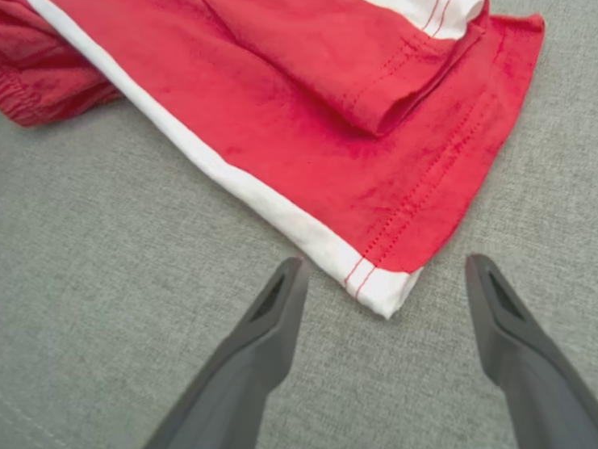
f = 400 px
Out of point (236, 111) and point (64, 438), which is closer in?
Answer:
point (64, 438)
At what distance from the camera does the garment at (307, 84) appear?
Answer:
157 millimeters
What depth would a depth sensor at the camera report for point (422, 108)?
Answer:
148 millimeters
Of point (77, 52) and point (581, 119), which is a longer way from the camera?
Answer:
point (77, 52)
